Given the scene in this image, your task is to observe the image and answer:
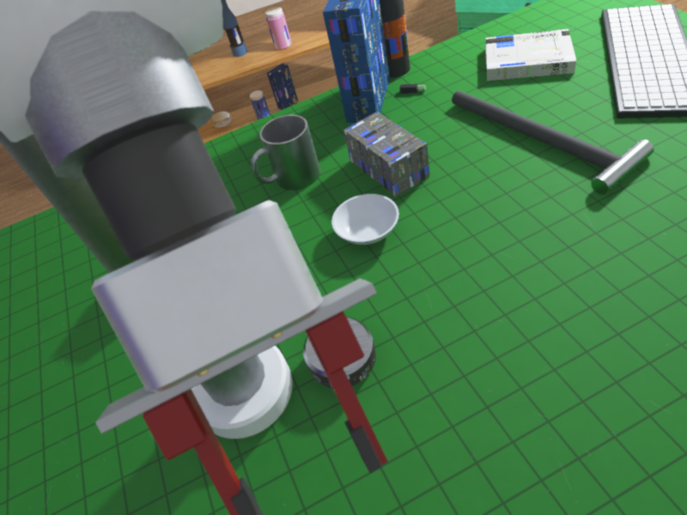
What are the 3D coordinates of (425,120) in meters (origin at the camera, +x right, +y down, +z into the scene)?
(0.149, -0.248, 0.948)

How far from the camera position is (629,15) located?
1020 millimetres

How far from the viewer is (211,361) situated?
21.4 centimetres

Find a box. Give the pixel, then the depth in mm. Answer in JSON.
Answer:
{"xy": [530, 55], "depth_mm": 978}

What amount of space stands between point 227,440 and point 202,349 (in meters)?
0.437

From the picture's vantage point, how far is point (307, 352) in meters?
0.624

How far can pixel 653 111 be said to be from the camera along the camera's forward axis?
0.827 m

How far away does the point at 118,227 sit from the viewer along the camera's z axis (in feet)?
0.691

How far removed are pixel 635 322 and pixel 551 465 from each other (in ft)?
0.674

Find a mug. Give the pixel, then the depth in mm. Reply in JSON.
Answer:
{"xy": [288, 155], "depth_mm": 834}

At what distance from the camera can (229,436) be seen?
1.964 ft

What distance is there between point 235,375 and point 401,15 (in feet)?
2.473

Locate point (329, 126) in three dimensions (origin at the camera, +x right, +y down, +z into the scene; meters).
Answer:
(-0.027, -0.249, 0.994)

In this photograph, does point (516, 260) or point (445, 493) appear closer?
point (445, 493)

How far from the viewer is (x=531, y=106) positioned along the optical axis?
91.6 cm

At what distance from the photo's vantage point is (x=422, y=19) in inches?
105.89

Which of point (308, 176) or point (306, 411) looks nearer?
point (306, 411)

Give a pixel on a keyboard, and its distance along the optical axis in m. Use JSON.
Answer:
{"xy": [647, 61], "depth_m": 0.910}

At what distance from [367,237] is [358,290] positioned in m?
0.543

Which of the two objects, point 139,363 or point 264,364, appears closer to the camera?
point 139,363
